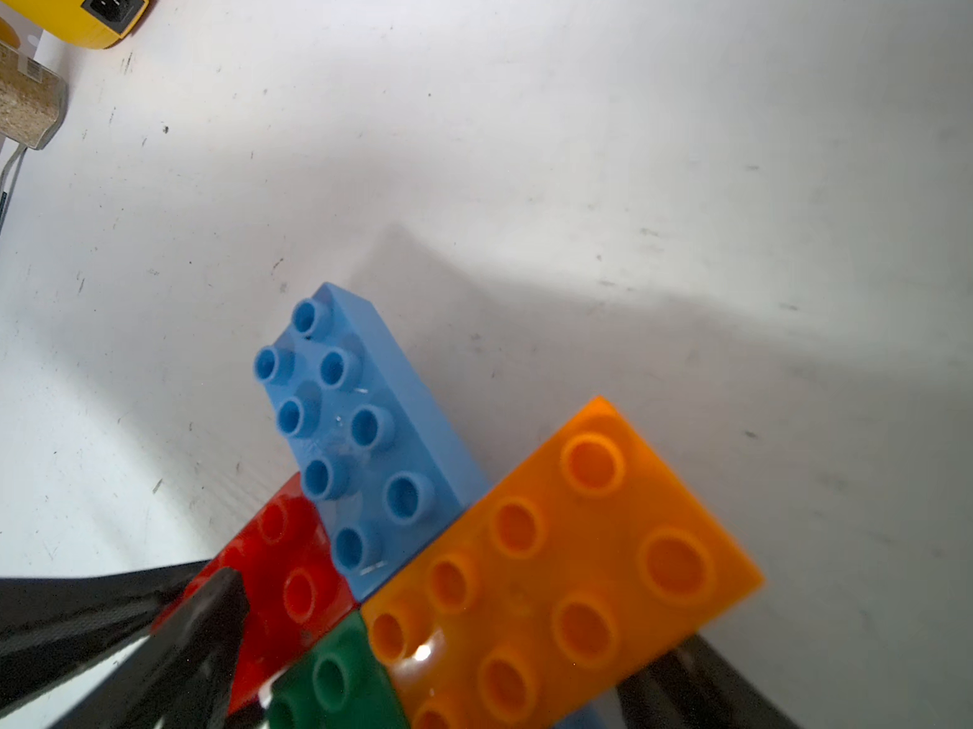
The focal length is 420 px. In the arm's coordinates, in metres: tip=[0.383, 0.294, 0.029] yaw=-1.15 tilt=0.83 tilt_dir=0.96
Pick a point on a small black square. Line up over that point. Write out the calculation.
Small black square: at (109, 10)
Where the gripper would land: (430, 590)
Gap right in the picture: about -0.251 m
Gap up in the picture: about 0.300 m
Picture right, in the arm's axes = (cos(yaw), sin(yaw)) = (cos(-1.15), sin(-1.15)) = (0.408, -0.913)
Picture up, in the arm's axes = (-sin(yaw), cos(yaw)) = (0.913, 0.408)
Move = gap right * picture right + gap up * picture up = -0.251 * (0.408, -0.913) + 0.300 * (0.913, 0.408) = (0.171, 0.352) m
New position = tip + move = (0.383, 0.294) + (0.171, 0.352) = (0.554, 0.646) m
Length of the move = sqrt(0.171^2 + 0.352^2) = 0.391 m
Already lined up (within 0.02 m)? 0.391 >= 0.02, so no
